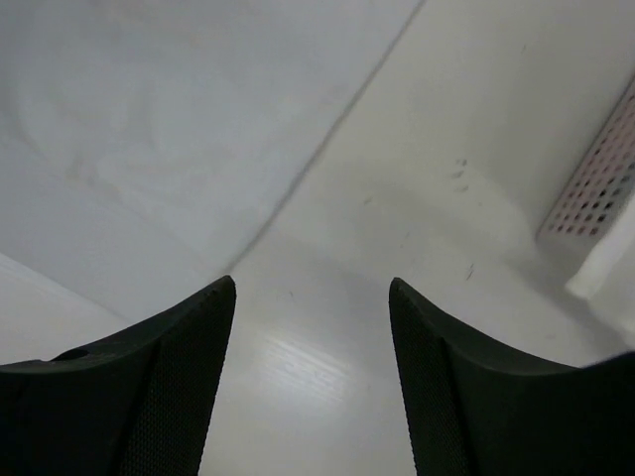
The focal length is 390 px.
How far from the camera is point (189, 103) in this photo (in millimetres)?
273

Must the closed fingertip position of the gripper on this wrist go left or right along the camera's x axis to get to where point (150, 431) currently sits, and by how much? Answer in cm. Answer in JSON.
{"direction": "left", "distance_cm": 3.0}

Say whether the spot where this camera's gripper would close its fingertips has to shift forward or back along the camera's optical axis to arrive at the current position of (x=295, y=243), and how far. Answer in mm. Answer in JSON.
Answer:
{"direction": "forward", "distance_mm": 161}

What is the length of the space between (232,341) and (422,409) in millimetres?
244

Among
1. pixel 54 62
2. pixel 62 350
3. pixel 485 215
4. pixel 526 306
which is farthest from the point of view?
pixel 526 306

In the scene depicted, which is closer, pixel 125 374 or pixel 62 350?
pixel 125 374

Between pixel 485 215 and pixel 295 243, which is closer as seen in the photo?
pixel 295 243

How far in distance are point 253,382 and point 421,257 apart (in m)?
0.178

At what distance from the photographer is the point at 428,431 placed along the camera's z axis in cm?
9.3

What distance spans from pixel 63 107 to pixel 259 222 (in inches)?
5.98

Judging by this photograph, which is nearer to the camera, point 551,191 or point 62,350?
point 62,350

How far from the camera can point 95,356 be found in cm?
7.4

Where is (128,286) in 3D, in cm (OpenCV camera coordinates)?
(-14.9, 3.8, 29.1)

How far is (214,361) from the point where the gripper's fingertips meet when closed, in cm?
4.5

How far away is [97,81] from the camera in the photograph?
259 millimetres

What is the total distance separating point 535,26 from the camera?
31.3 centimetres

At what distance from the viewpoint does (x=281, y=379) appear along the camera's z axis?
1.094 feet

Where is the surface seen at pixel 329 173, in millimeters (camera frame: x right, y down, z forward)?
(3, -49, 304)

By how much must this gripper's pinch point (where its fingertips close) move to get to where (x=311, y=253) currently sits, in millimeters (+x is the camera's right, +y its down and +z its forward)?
(-7, -4, 166)

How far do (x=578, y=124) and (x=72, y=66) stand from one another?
1.310 feet

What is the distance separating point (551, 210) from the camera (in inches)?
13.89

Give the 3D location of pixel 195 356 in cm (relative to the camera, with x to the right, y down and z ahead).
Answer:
(-3.6, 3.3, 10.6)

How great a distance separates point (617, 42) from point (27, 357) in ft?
1.772

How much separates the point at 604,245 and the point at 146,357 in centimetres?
25.2

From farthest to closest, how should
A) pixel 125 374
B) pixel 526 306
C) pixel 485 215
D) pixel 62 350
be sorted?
pixel 526 306
pixel 485 215
pixel 62 350
pixel 125 374

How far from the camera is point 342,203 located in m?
0.312

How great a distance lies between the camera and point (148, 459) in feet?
0.263
